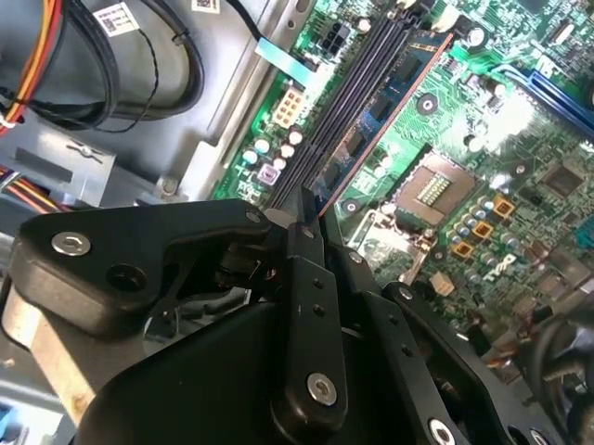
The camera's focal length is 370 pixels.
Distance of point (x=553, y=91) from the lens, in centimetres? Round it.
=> 19 cm
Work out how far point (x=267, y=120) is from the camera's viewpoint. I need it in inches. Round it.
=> 8 in
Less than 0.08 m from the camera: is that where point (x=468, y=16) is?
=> no
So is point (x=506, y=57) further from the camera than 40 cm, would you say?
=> no
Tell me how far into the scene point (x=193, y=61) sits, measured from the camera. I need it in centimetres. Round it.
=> 20 cm
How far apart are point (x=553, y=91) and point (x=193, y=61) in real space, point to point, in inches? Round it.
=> 8 in
